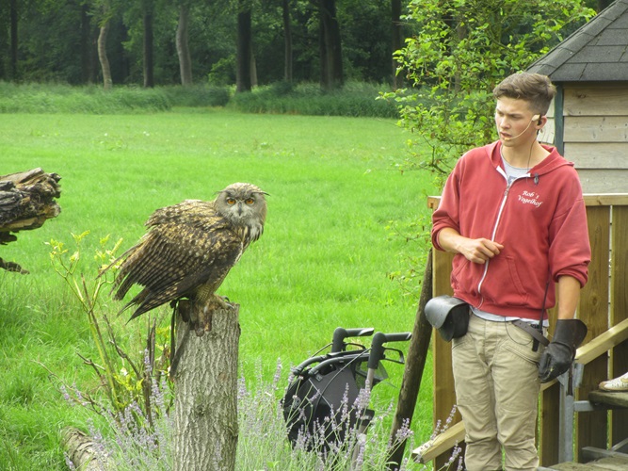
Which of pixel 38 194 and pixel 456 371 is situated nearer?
pixel 456 371

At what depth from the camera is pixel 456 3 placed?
7551 mm

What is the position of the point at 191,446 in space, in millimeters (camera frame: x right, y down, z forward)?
(-491, 844, 3502)

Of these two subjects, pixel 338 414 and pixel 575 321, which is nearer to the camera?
pixel 575 321

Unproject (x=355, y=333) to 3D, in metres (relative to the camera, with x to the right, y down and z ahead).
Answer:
(0.21, 0.50, 4.45)

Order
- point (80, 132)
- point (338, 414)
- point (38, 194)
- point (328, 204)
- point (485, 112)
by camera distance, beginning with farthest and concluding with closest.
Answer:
1. point (80, 132)
2. point (328, 204)
3. point (485, 112)
4. point (38, 194)
5. point (338, 414)

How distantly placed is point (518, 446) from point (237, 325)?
1.28 m

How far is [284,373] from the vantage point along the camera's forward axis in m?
6.34

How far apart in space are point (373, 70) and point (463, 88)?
61249mm

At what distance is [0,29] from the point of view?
70062 millimetres

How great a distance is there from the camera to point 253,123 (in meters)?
37.6

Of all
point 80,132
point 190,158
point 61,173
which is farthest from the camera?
point 80,132

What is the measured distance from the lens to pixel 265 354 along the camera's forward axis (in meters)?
6.86

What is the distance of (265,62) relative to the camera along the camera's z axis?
241ft

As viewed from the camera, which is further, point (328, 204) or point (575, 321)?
point (328, 204)

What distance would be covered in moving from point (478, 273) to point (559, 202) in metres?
0.44

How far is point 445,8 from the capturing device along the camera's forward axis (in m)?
7.92

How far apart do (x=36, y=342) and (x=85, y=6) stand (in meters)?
72.7

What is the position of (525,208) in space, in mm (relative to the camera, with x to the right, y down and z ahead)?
(851, -108, 3508)

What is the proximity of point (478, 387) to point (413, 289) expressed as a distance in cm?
455

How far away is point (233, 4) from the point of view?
56.5 meters

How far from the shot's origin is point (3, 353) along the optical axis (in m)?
6.78

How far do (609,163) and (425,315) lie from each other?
3.30 m
